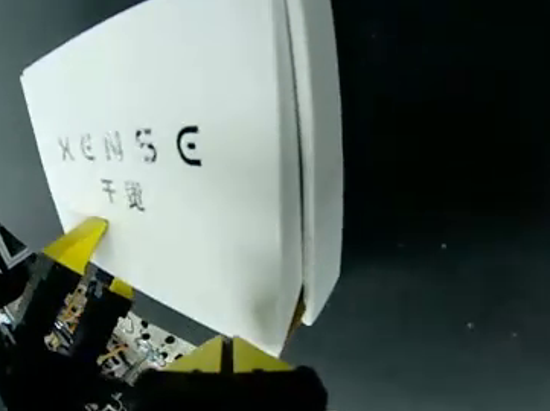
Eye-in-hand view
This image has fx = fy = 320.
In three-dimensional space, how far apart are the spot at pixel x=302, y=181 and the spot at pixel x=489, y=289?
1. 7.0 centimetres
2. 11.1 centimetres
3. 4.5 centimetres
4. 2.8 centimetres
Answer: 2.
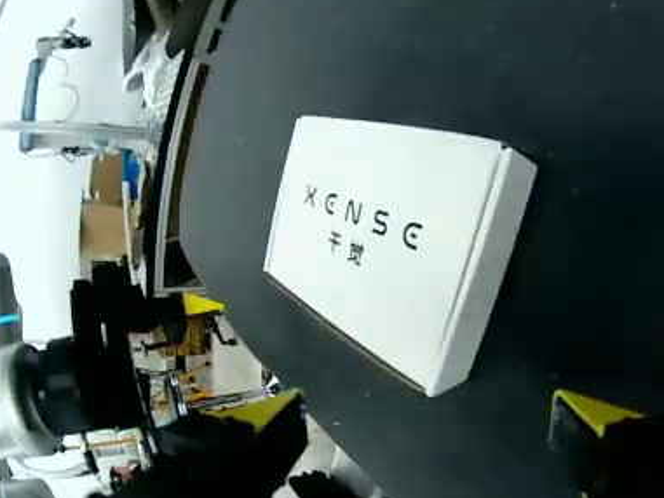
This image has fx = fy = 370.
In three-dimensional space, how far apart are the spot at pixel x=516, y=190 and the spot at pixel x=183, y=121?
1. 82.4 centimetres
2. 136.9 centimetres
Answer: 2.
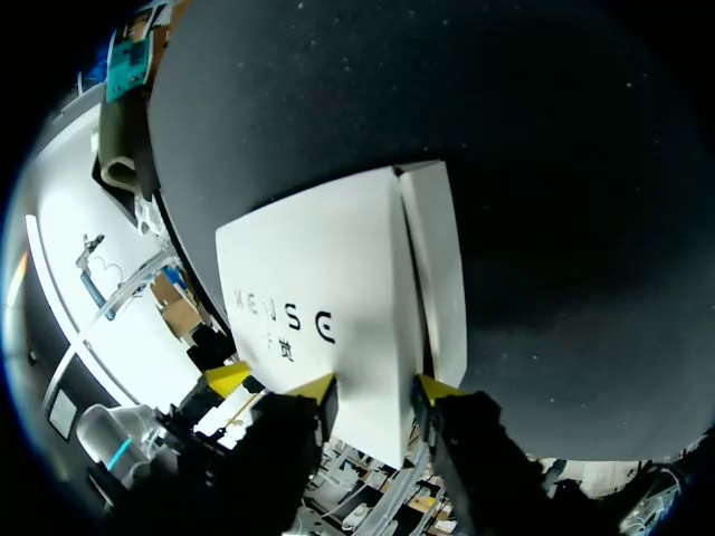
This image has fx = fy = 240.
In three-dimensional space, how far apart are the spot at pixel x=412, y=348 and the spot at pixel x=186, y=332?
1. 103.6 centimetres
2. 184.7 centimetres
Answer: 2.
